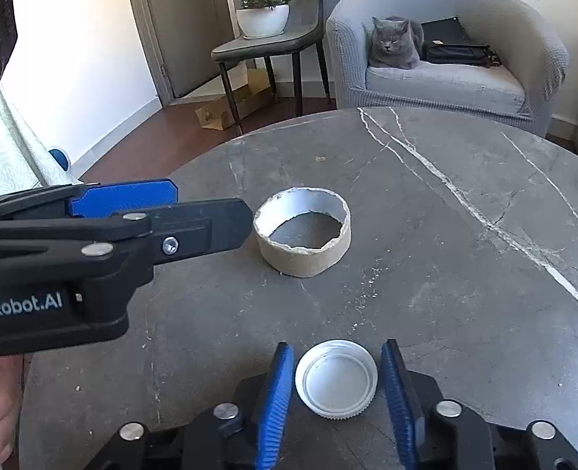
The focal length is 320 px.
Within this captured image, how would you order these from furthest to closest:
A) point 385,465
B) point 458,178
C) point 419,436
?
point 458,178 > point 385,465 > point 419,436

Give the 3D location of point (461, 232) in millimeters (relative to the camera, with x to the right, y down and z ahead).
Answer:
(95, -3, 160)

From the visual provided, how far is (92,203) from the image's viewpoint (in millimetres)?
139

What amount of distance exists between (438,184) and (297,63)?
44.08 inches

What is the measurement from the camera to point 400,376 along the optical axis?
8.6 centimetres

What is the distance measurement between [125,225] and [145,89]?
2.400 meters

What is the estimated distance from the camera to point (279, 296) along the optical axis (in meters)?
0.155

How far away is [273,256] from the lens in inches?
6.23

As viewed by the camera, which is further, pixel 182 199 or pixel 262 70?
pixel 262 70

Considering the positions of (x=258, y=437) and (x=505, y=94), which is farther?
(x=505, y=94)

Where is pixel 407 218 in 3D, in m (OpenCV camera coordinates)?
(0.067, -0.010, 0.175)

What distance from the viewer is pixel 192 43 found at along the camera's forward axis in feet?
6.978

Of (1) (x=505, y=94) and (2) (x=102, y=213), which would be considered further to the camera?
(1) (x=505, y=94)

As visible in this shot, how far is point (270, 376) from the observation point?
95mm

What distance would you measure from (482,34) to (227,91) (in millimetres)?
1066

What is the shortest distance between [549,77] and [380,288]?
35.40 inches

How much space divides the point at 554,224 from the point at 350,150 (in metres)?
0.155

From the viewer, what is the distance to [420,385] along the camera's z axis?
83mm

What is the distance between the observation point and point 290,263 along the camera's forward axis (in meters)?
0.154

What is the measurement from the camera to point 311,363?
0.120 m

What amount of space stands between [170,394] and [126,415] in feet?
0.091

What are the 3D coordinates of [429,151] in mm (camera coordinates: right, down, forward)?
(103, -65, 220)

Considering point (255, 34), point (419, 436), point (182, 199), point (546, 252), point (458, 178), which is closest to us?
point (419, 436)
